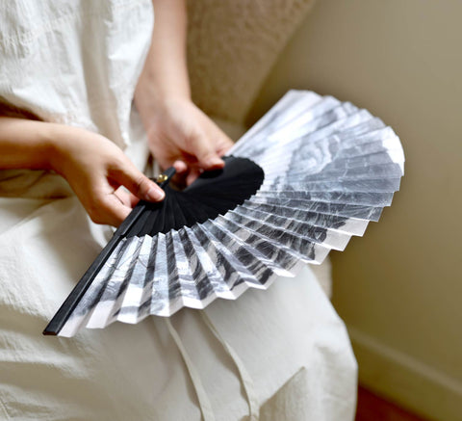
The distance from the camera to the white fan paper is 72 centimetres.
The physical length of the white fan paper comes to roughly 38 centimetres.
